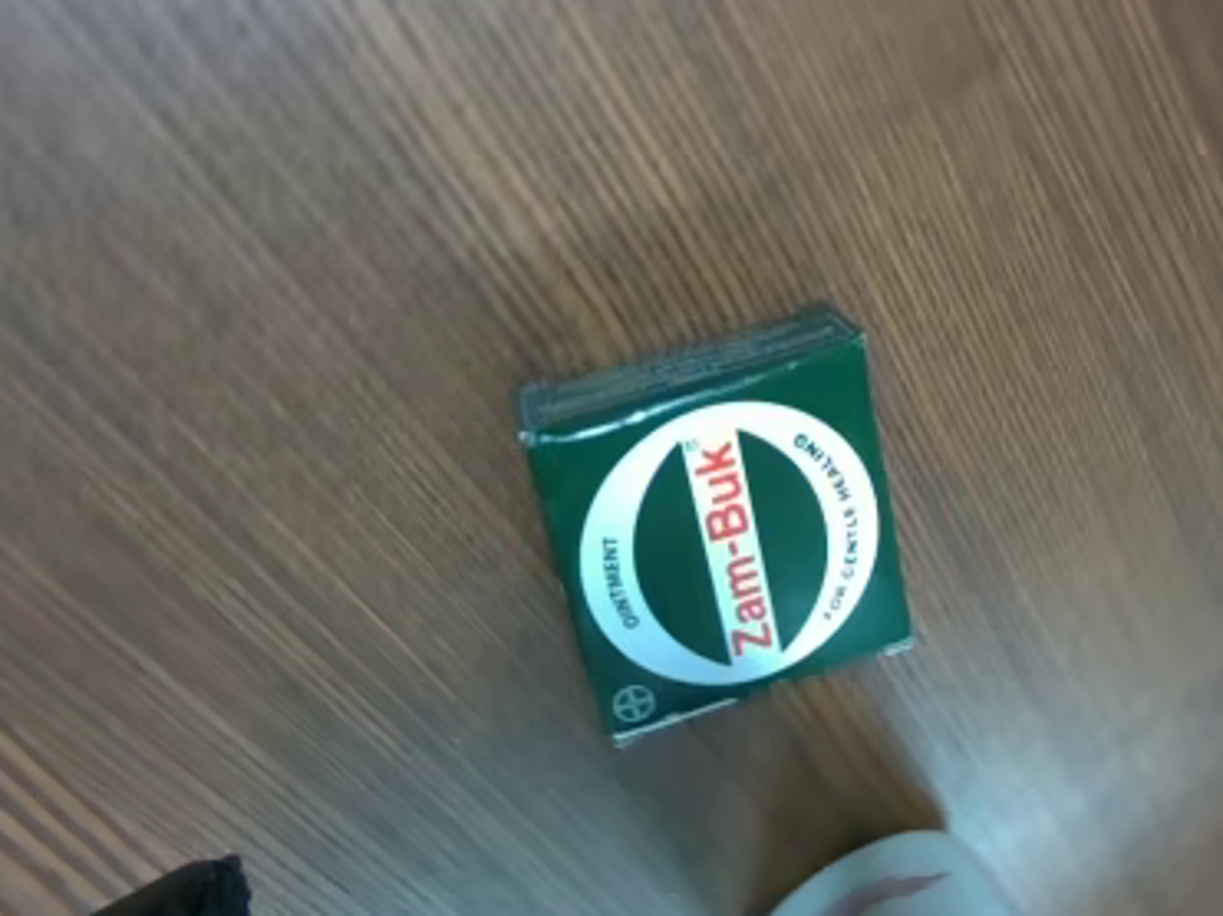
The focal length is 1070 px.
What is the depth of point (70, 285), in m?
0.17
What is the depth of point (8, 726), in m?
0.20
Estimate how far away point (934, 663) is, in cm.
24.8
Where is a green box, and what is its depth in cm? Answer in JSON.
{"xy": [710, 469], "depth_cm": 18.8}
